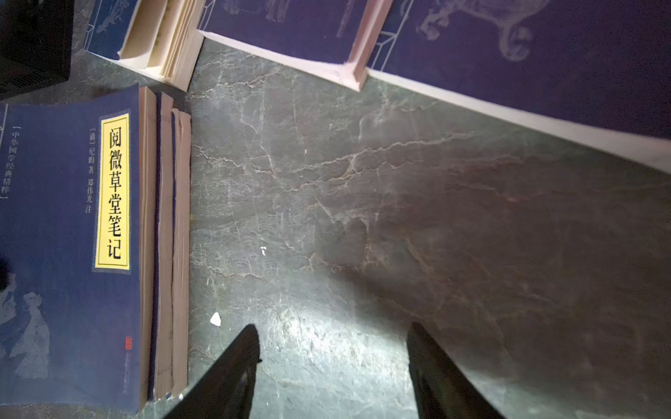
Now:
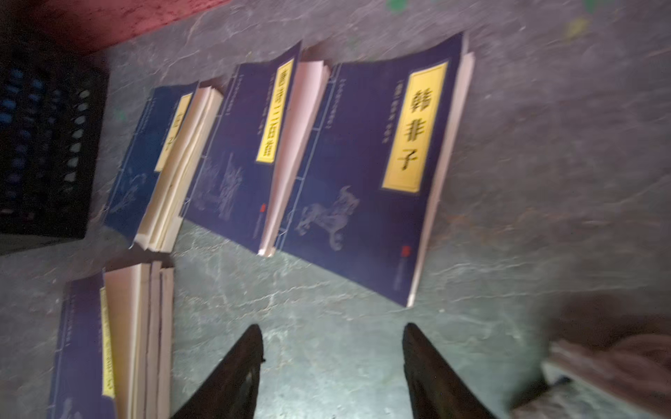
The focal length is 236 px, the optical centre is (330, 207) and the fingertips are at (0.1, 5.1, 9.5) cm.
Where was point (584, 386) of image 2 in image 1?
out of view
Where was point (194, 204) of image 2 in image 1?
[222, 6]
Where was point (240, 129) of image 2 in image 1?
out of view
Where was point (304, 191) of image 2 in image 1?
out of view
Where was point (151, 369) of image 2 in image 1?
[164, 246]
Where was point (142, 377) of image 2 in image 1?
[150, 253]
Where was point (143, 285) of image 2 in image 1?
[150, 121]
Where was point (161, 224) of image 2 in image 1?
[168, 35]
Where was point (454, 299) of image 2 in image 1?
out of view
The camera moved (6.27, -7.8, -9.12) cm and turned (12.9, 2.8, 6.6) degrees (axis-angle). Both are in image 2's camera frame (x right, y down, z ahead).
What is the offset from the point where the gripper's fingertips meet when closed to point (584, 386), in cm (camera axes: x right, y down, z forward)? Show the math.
In image 1: out of view, so can't triangulate
Estimated depth ≈ 14.2 cm
Right of the camera ≈ 15.3 cm
Down from the camera ≈ 10.1 cm
Offset = (right, down, depth) − fingertips = (15.3, 10.1, 14.2) − (0.1, 5.1, 9.5) = (15.2, 5.0, 4.7) cm
Between the fingers? no
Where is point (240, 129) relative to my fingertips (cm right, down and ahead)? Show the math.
In image 1: out of view, so can't triangulate
Estimated depth ≈ 26.6 cm
Right of the camera ≈ -10.2 cm
Down from the camera ≈ -8.2 cm
Offset = (right, down, depth) − fingertips = (-10.2, -8.2, 26.6) − (0.1, 5.1, 9.5) = (-10.3, -13.3, 17.1) cm
Between the fingers? no
